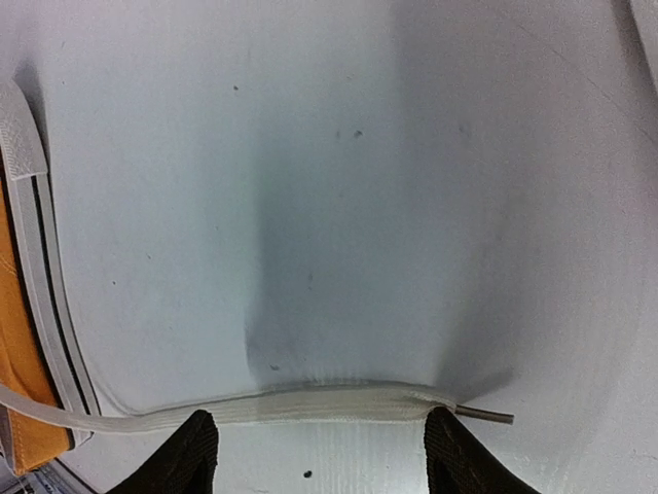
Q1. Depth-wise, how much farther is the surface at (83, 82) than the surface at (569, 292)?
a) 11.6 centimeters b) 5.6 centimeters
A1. b)

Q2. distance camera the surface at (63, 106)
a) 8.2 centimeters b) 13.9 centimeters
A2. b)

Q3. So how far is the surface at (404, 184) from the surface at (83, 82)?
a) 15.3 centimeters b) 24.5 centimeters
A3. a)

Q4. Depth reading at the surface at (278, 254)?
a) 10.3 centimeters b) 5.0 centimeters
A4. a)

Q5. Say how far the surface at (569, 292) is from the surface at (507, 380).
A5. 2.9 centimeters

